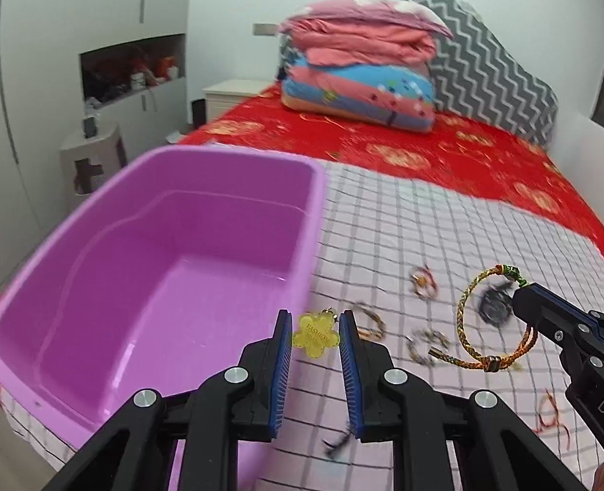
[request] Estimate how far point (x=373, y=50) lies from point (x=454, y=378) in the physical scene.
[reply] My estimate is 44 in.
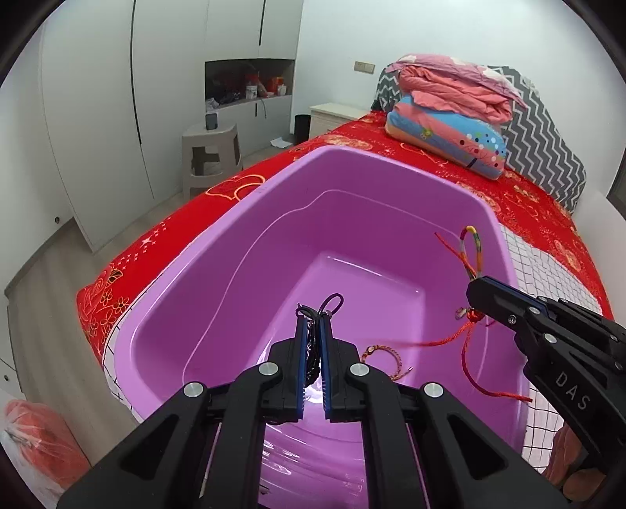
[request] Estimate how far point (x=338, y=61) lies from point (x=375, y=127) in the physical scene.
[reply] My estimate is 41 in.
